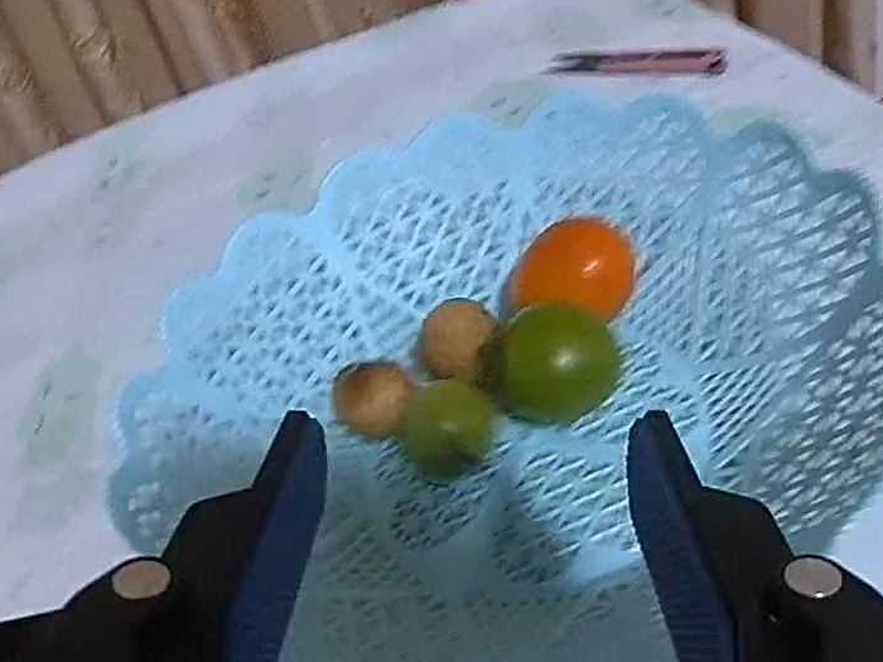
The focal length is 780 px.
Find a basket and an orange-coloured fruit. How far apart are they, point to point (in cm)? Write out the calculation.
Basket: at (795, 194), depth ≈ 21.5 cm
Orange-coloured fruit: at (577, 264), depth ≈ 23.7 cm
Difference in the image plane ≈ 6.6 cm
Depth difference = 23.7 - 21.5 = 2.2 cm
Distance = √(difference in the image plane² + depth difference²) = √(6.6² + 2.2²) = 7.0 cm
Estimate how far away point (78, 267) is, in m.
0.392
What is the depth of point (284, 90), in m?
0.496
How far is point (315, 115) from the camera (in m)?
0.457
